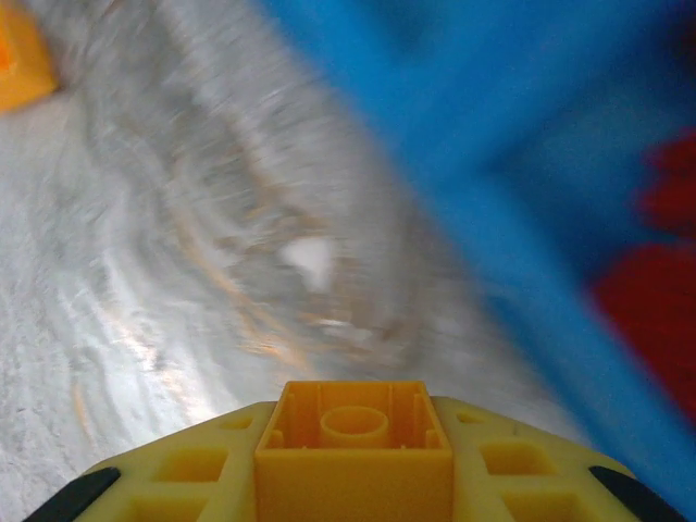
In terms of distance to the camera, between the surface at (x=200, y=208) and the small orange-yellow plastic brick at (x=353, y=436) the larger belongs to the surface at (x=200, y=208).
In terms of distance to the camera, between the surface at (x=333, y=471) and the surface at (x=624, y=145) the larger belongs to the surface at (x=624, y=145).
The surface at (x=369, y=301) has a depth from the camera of 16.3 centimetres.
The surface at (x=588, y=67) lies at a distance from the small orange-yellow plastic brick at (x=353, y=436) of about 14.6 centimetres.
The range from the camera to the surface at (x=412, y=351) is 16.2 centimetres.
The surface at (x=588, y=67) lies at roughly 14.6 centimetres from the camera.
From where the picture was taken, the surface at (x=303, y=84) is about 16.7 centimetres away.
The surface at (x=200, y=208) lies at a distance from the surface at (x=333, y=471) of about 12.8 centimetres.
